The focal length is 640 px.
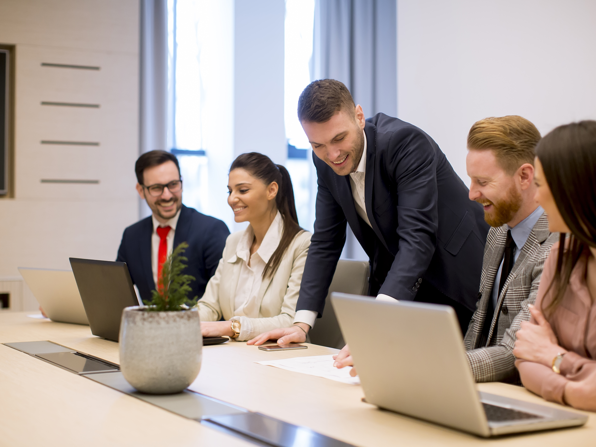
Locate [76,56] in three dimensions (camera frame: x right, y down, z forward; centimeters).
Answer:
(-138, -104, 399)

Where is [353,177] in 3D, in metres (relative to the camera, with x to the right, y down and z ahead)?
(0.18, -0.15, 2.09)

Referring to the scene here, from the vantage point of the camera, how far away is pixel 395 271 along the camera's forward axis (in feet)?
5.87

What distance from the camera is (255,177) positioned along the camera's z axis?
246 centimetres

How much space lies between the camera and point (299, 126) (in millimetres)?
5006

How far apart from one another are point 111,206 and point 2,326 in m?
1.89

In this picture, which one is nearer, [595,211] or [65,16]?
[595,211]

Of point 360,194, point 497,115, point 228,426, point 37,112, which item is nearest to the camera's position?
point 228,426

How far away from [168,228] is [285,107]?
2295 mm

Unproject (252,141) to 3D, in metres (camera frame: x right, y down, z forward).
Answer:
(-0.33, -0.59, 4.60)

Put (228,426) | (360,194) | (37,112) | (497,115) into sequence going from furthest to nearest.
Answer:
(37,112), (497,115), (360,194), (228,426)

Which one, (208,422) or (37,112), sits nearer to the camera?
(208,422)

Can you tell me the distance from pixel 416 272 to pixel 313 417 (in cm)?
84

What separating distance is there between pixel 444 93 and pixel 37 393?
276 cm

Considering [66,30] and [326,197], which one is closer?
[326,197]

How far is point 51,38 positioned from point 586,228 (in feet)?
12.0

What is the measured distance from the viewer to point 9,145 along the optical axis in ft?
12.9

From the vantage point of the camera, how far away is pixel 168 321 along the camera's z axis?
3.73 ft

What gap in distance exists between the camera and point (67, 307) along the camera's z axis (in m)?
2.27

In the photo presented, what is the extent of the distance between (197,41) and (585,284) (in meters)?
3.93

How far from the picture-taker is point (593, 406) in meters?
1.07

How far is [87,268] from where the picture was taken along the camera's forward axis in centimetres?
185

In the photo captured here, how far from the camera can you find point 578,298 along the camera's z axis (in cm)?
121
